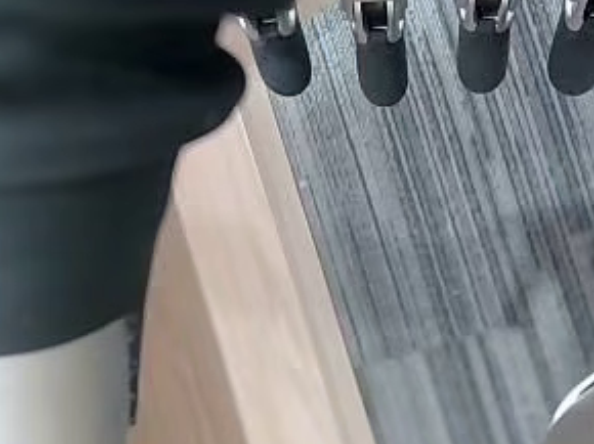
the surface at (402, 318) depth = 683 millimeters
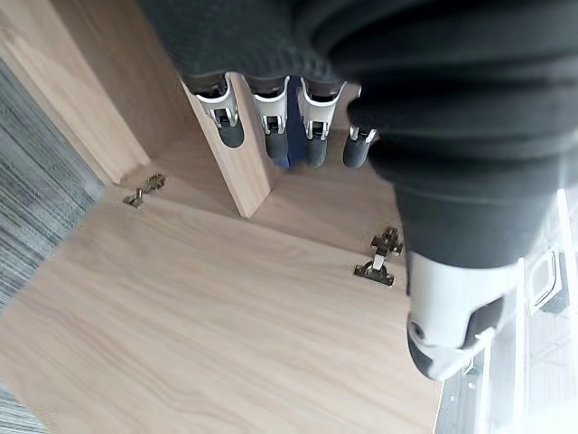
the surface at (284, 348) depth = 407 millimeters
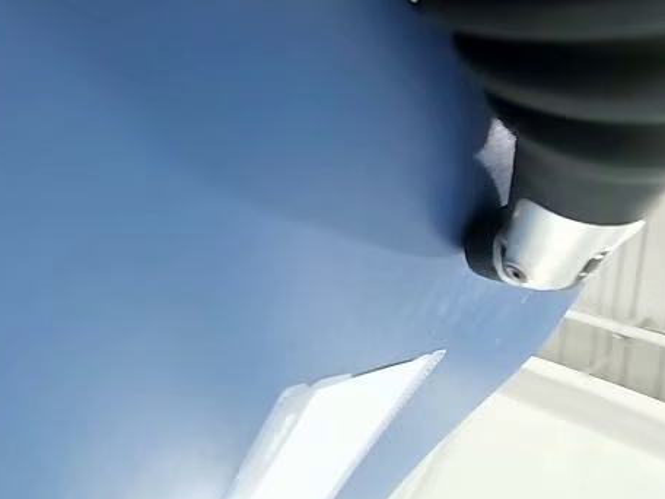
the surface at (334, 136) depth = 83 millimeters
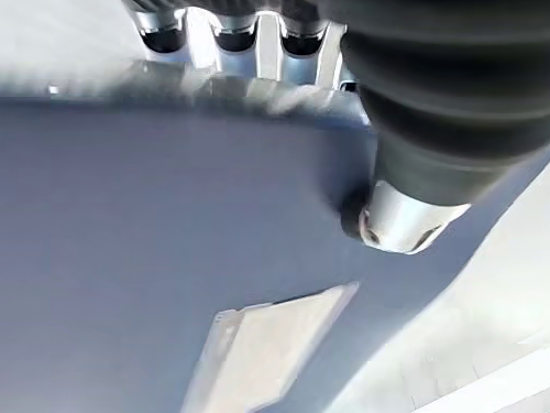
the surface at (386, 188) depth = 90 millimeters
